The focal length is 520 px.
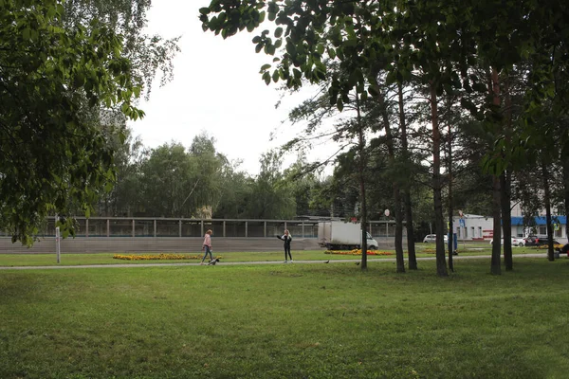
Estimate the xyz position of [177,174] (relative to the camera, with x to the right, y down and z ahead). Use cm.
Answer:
(-1113, -153, 5441)

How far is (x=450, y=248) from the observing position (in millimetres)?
22094

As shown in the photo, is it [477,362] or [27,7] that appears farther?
[477,362]

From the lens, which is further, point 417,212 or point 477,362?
point 417,212

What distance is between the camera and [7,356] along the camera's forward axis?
22.7ft

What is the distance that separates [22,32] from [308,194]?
19.0 meters

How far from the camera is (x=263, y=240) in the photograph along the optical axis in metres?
45.4

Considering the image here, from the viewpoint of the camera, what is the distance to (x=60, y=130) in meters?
5.57

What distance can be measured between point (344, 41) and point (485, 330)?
19.4ft

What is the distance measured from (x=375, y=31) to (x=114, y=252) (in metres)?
36.2

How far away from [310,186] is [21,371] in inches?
654

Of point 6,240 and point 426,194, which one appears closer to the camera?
point 426,194

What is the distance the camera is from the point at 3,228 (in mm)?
11859

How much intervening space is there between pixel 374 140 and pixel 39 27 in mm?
14936

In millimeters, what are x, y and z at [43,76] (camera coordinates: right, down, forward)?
(-2776, -1303, 5996)

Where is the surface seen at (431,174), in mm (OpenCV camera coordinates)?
(5107, -512, 18172)

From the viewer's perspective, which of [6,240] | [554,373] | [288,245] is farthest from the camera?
[6,240]

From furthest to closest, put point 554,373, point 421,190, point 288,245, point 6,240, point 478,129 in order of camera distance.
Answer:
point 6,240, point 288,245, point 421,190, point 478,129, point 554,373

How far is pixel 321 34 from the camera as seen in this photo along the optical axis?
624 centimetres

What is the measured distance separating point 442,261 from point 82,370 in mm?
15037

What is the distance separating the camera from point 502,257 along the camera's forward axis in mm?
33781

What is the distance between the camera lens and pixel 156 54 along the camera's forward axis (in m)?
15.4

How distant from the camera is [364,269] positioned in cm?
2186
